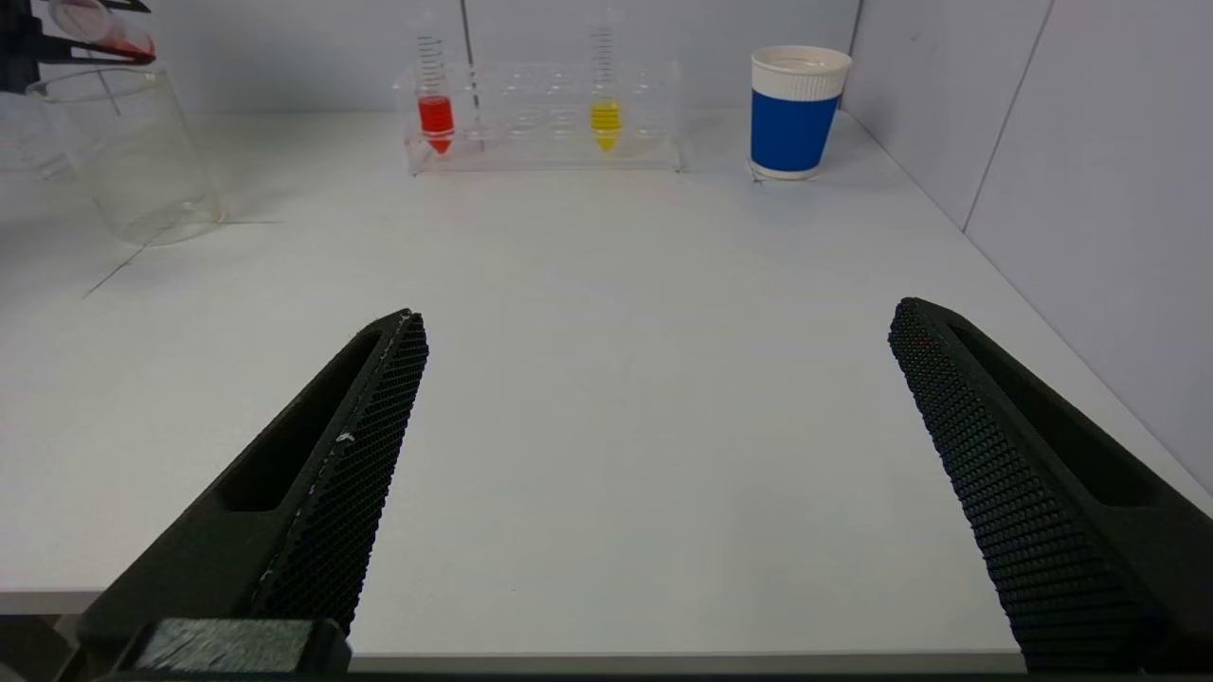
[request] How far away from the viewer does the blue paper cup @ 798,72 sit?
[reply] 45.4 centimeters
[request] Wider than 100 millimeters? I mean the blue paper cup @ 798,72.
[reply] no
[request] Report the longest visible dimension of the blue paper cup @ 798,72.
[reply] 11.1 centimeters
